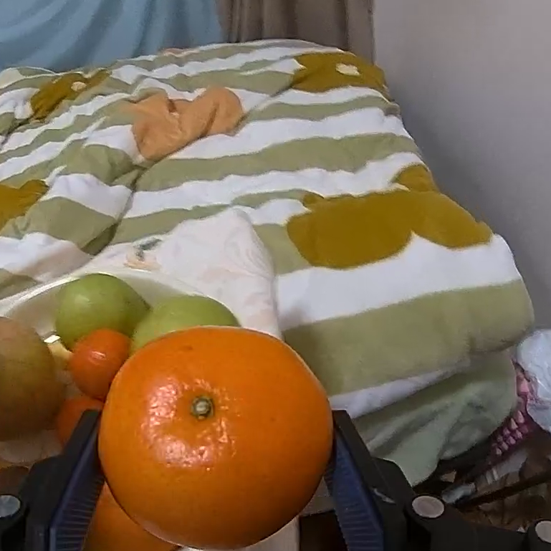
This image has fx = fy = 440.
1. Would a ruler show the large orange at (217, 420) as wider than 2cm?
Yep
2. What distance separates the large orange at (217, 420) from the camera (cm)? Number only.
8.9
